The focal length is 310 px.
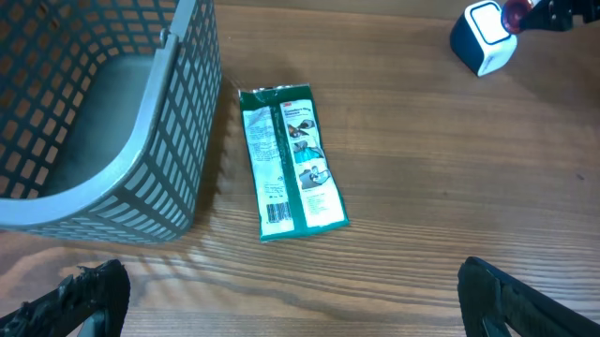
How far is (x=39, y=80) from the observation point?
17.87 inches

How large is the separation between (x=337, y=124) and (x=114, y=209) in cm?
40.1

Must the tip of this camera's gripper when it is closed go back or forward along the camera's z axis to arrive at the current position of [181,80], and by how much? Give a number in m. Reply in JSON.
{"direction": "forward", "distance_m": 0.214}

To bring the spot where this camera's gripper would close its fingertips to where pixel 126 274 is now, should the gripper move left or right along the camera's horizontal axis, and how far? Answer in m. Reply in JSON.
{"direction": "left", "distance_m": 0.047}

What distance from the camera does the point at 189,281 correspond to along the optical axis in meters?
0.44

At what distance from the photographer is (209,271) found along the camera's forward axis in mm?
445

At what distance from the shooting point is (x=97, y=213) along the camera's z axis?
0.25m

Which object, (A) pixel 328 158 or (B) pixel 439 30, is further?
(B) pixel 439 30

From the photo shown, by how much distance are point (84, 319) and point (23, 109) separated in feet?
1.72

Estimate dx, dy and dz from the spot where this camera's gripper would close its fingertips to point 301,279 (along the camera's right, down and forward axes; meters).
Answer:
(0.002, 0.127, 0.348)

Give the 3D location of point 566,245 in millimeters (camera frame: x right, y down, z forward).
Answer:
(421, 122, 477)

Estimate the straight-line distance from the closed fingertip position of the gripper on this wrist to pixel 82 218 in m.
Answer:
0.24

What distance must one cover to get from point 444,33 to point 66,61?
0.76m

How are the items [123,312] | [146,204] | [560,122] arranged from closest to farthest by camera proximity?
[123,312] → [146,204] → [560,122]

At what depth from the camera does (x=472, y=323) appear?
8.3cm

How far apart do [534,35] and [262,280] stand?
2.631 ft

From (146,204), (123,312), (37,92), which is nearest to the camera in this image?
(123,312)

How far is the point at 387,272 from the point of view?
17.76 inches

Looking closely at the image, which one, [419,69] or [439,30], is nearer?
[419,69]

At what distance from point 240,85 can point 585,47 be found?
0.77 meters

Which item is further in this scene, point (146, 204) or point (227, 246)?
point (227, 246)

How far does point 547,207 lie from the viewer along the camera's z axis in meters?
0.51

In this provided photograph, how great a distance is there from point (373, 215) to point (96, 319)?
17.61 inches

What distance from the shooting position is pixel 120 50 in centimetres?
58.9

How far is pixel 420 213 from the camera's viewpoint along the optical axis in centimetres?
49.3

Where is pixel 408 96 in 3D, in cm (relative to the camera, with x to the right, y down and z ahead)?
(21.3, -14.3, 60.1)

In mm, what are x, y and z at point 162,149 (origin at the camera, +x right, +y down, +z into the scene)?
(-132, -19, 289)
